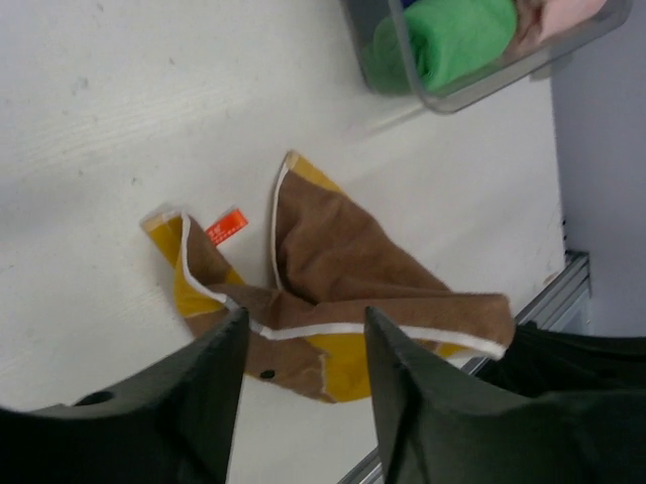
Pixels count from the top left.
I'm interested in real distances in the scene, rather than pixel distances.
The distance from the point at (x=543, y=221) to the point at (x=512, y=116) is 18.4 centimeters.
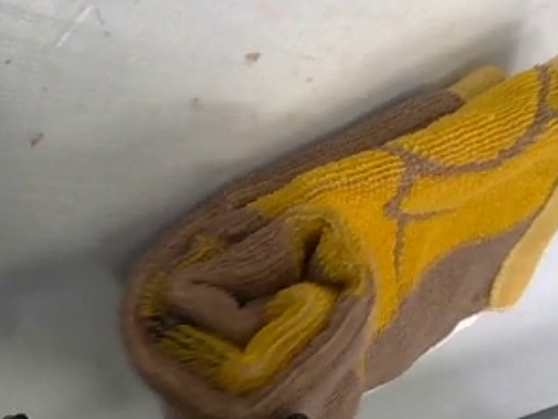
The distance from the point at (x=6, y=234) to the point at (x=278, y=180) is 6.5 centimeters.
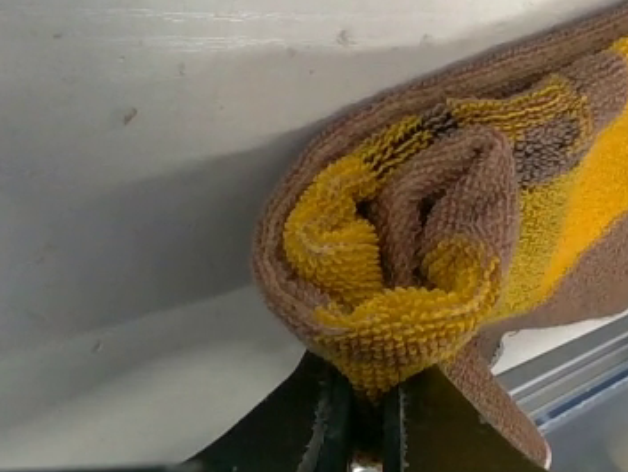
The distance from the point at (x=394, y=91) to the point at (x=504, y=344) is 16.5 centimeters.
